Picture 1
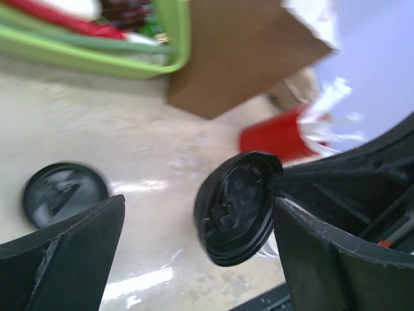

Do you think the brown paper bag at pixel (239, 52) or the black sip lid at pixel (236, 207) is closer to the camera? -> black sip lid
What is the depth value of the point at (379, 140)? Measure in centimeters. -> 19.1
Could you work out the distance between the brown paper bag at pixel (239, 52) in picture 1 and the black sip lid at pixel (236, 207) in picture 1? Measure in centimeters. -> 22.4
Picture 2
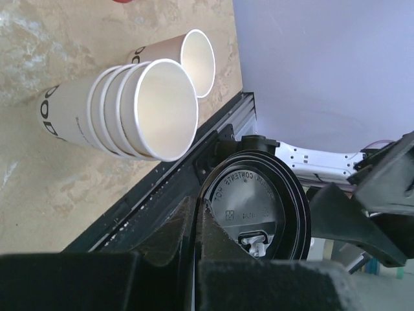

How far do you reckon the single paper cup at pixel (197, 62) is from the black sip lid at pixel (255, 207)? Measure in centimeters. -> 27.0
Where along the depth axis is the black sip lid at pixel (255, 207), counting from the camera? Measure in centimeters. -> 17.3
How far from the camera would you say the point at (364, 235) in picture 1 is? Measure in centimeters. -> 18.7
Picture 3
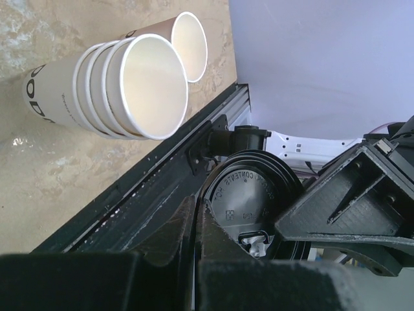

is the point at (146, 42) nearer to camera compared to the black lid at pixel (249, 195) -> no
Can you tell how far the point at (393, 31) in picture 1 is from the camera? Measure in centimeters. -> 75.8
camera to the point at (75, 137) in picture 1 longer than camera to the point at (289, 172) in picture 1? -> yes
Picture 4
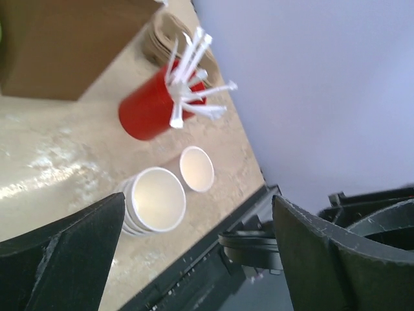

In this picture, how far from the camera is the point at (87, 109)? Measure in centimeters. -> 46.8
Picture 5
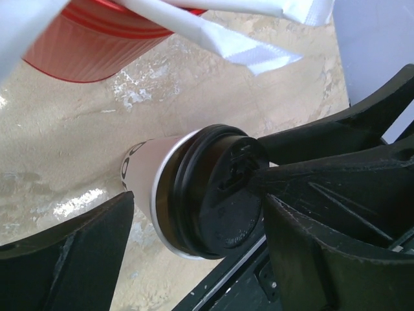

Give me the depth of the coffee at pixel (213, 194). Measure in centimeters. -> 14.1
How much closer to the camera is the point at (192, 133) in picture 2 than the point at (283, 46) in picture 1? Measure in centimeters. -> 6.3
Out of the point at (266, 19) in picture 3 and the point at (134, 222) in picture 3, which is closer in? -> point at (134, 222) in picture 3
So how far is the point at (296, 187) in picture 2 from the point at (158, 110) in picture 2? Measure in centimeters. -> 15.2
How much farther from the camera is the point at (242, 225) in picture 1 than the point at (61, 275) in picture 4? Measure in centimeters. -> 11.3
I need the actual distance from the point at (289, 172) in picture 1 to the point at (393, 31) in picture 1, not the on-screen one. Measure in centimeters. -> 83.8
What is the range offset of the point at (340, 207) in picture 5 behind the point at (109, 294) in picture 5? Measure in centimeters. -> 2.7
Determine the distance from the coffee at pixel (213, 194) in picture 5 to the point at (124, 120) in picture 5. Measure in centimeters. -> 14.0
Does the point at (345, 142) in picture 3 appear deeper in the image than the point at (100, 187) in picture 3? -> yes
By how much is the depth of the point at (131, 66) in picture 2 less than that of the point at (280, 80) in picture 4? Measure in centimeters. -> 59.4
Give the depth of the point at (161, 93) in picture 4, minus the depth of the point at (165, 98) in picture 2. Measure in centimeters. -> 17.9
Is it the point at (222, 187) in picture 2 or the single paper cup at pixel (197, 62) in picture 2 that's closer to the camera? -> point at (222, 187) in picture 2
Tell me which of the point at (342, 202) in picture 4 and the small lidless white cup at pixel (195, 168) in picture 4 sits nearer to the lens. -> point at (342, 202) in picture 4
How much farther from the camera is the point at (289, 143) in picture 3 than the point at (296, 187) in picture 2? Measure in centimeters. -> 34.6
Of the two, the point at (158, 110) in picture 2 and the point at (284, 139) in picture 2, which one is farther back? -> point at (284, 139) in picture 2
